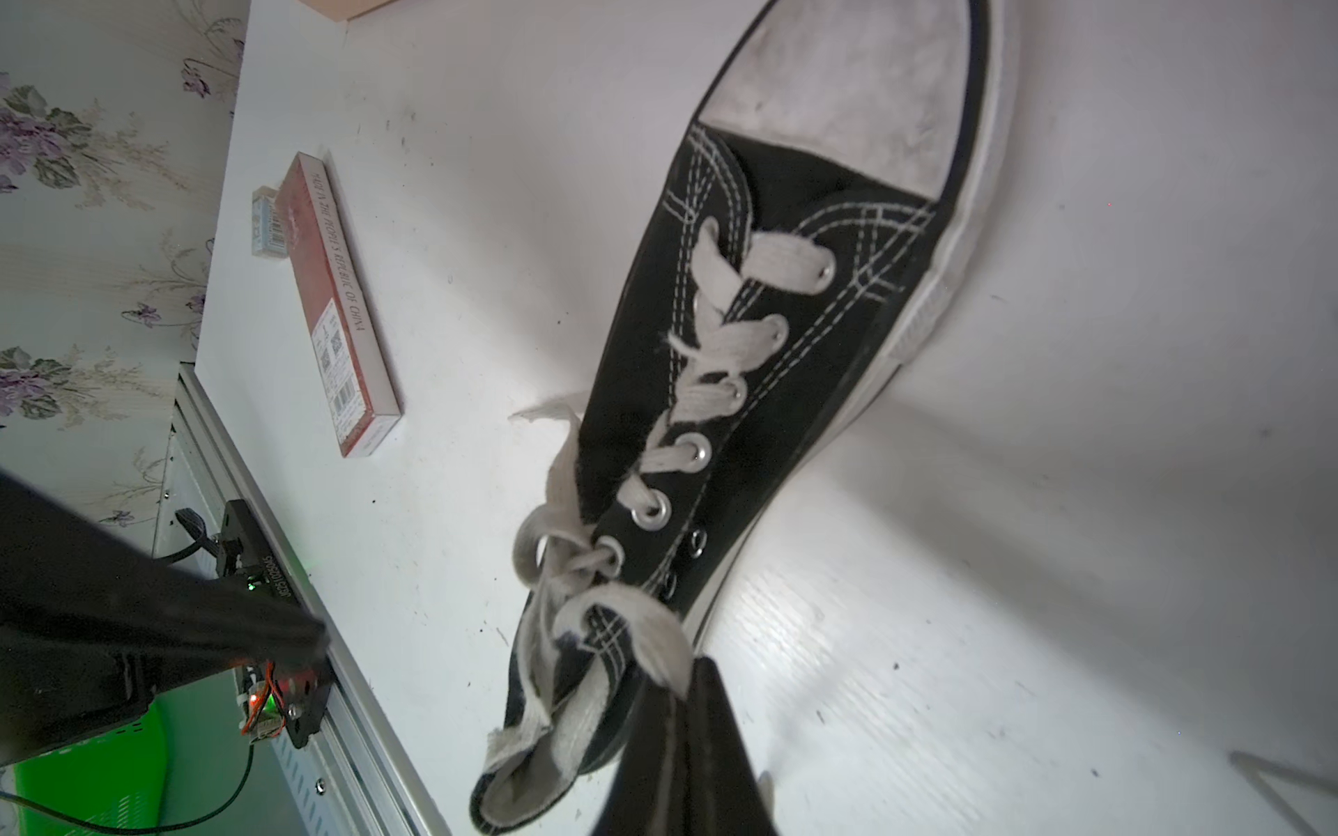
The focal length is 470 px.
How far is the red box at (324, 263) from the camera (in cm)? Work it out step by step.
Actual span ~ 19.5 cm
Edge pixels: (295, 155), (374, 447)
Span in the image = sqrt((374 - 295)**2 + (447 - 155)**2) = 302 px
Depth = focal length * actual span / span in the image = 470 * 19.5 / 302 = 30.3 cm
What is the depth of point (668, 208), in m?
0.139
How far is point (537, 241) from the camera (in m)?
0.207
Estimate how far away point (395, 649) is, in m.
0.279
